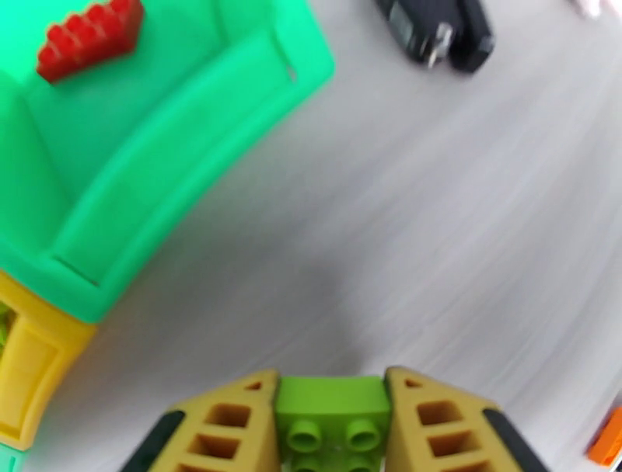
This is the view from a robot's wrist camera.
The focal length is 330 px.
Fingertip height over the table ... 28 millimeters
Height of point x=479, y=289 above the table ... 0 millimeters
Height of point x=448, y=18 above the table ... 27 millimeters
